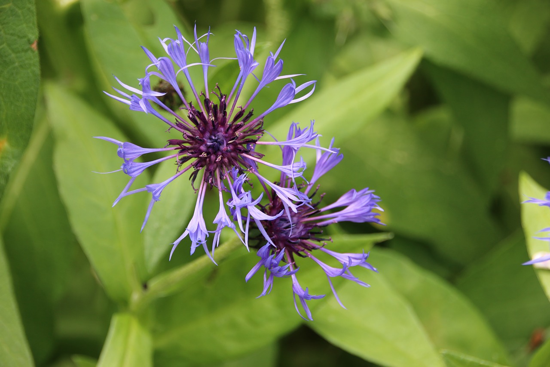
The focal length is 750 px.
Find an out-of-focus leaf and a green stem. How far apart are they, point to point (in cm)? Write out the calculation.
Out-of-focus leaf: pixel (237, 309), depth ≈ 22.2 cm
Green stem: pixel (179, 276), depth ≈ 19.5 cm
Gap in the image plane ≈ 1.9 cm
Depth gap = 22.2 − 19.5 = 2.7 cm
Straight-line distance = √(gap in the image plane² + depth gap²) = √(1.9² + 2.7²) = 3.3 cm
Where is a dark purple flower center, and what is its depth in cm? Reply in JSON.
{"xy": [217, 140], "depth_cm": 18.4}
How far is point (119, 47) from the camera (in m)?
0.226
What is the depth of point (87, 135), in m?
0.231
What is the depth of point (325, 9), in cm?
27.3
